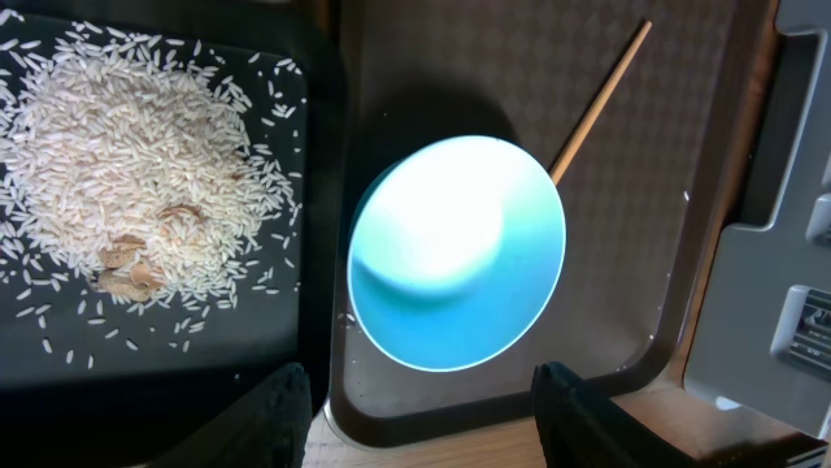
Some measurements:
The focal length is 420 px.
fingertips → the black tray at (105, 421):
18.7 cm
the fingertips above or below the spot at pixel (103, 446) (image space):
above
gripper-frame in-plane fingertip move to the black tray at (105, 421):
14.7 cm left and 9.3 cm down
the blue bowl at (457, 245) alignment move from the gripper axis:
2.4 cm right and 4.4 cm down
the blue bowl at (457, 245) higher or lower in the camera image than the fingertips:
higher
